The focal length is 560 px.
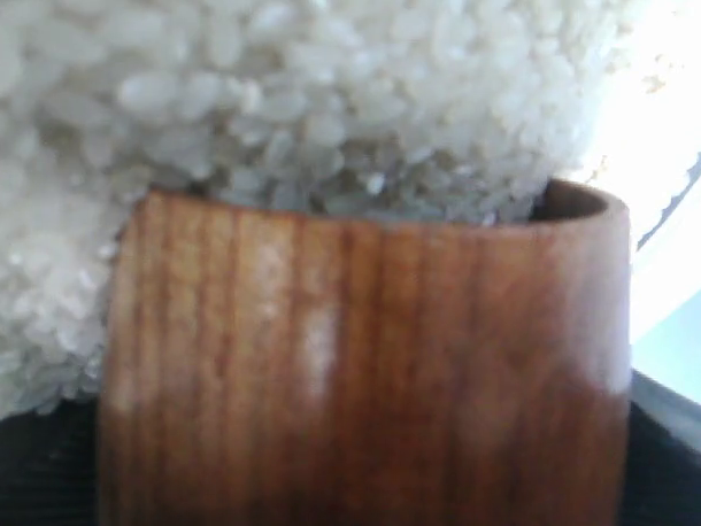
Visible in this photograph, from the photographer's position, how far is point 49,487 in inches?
2.87

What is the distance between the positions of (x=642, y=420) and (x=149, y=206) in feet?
0.236

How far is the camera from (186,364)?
0.064m

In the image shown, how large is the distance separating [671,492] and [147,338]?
7.0cm

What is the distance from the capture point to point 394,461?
6.2cm

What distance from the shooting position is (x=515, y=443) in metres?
0.066

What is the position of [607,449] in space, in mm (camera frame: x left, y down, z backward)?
(-33, 24, -76)

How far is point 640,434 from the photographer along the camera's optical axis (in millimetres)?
82

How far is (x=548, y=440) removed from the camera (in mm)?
68

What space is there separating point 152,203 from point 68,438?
0.035m

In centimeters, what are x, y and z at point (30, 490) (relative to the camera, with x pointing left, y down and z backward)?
(3.9, 2.7, -7.0)

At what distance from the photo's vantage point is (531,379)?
66 millimetres

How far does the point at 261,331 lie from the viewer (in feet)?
0.198

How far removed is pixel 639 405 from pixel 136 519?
70 mm

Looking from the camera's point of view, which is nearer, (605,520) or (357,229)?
(357,229)

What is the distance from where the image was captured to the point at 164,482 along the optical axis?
0.223 feet

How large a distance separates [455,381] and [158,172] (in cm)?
4.0

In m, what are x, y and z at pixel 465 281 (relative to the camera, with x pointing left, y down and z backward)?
(-0.012, 0.002, -0.061)
